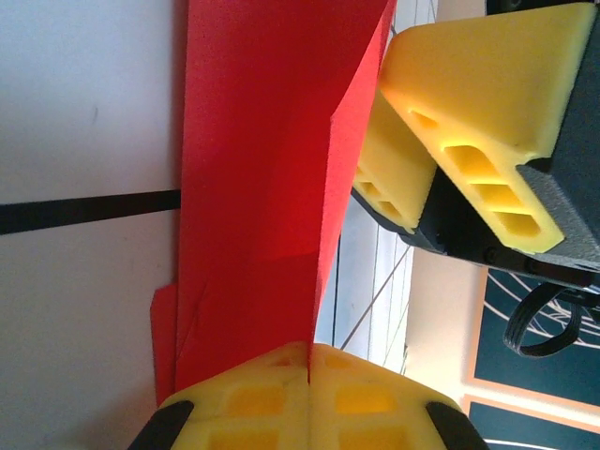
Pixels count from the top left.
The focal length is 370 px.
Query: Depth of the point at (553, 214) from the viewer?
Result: 3.2 in
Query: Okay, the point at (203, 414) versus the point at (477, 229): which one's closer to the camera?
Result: the point at (203, 414)
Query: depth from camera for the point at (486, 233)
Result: 5.5 in
